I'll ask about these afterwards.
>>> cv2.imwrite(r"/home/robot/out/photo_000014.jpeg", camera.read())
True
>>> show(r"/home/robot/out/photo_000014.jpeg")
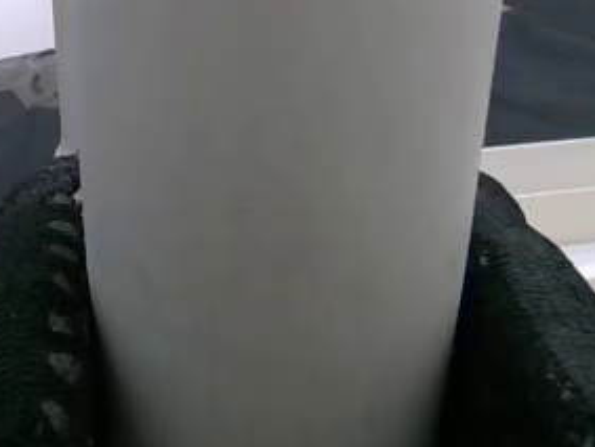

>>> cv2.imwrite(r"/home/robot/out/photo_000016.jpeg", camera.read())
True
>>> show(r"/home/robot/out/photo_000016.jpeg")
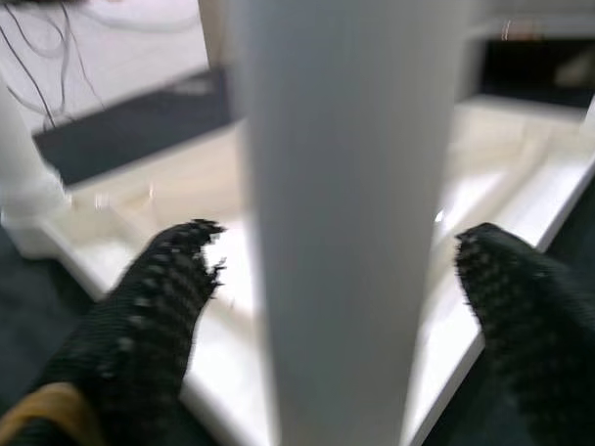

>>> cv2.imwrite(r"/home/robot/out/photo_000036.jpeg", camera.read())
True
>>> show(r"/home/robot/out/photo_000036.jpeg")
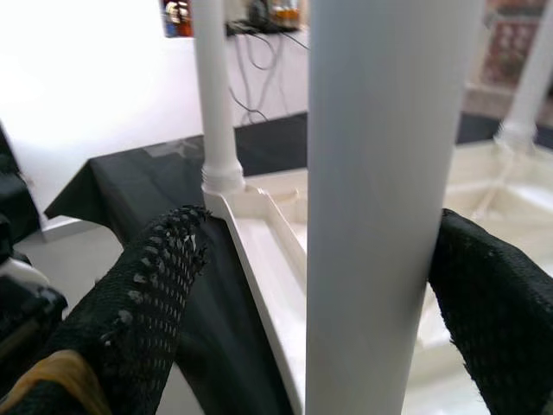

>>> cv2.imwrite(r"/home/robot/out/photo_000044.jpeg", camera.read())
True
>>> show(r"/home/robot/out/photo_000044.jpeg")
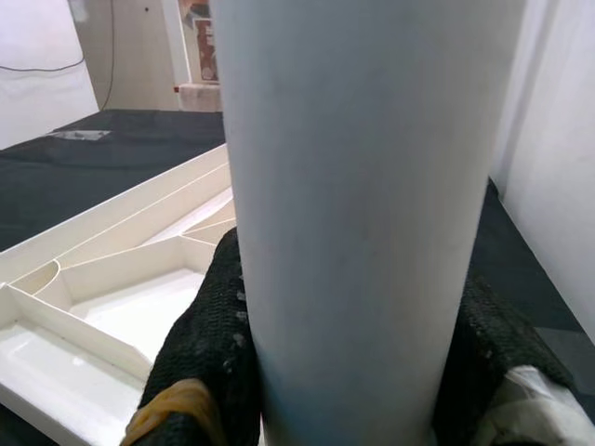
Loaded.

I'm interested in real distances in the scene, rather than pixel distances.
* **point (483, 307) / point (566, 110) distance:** 45.7 centimetres
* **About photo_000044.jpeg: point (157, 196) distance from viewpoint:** 42.1 centimetres
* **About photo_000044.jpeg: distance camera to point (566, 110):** 41.0 centimetres
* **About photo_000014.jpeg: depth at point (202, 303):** 6.1 centimetres
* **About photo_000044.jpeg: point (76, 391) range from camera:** 20.9 centimetres
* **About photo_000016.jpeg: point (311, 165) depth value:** 6.2 centimetres
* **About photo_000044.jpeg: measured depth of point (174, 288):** 29.5 centimetres
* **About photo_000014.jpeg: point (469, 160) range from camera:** 6.5 centimetres
